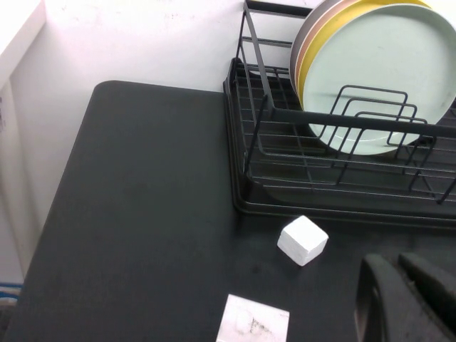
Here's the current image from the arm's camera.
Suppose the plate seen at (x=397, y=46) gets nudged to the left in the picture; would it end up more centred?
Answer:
yes
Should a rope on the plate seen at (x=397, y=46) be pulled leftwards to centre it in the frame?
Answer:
yes
